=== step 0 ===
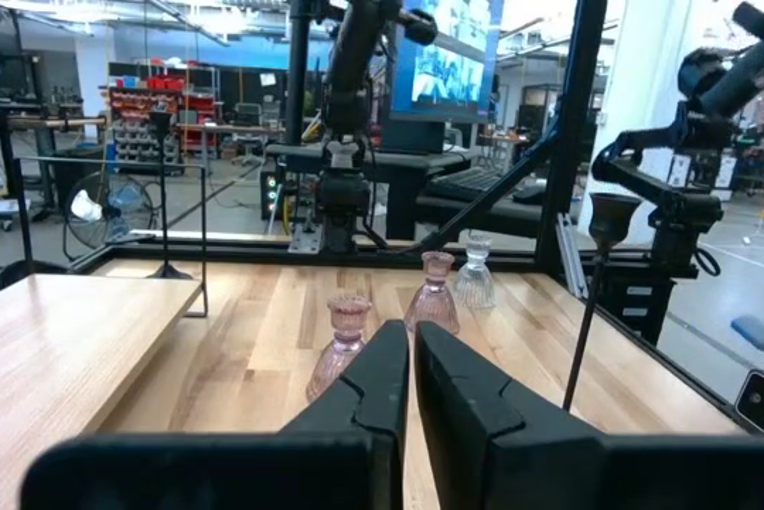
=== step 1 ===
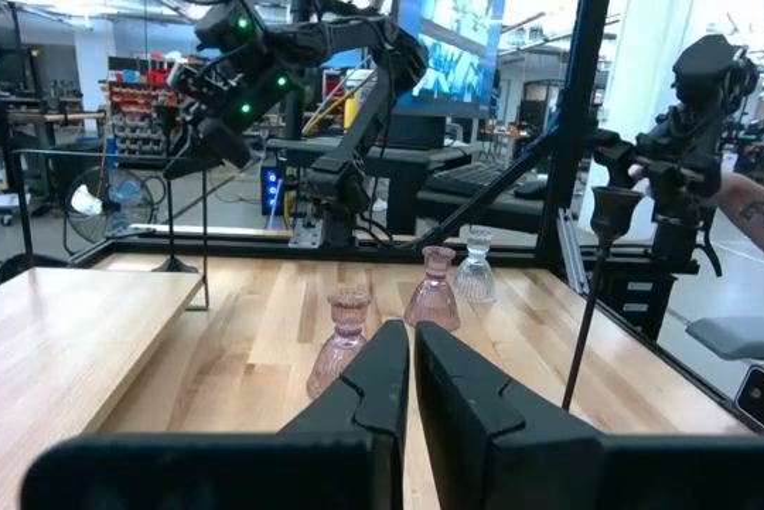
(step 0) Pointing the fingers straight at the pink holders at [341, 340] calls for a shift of 3.6 cm left and 14.6 cm down.
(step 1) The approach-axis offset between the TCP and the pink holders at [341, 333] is 25.4 cm.
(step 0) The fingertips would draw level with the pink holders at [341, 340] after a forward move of 25.3 cm.
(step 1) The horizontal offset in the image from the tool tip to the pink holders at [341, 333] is 3.6 cm left.
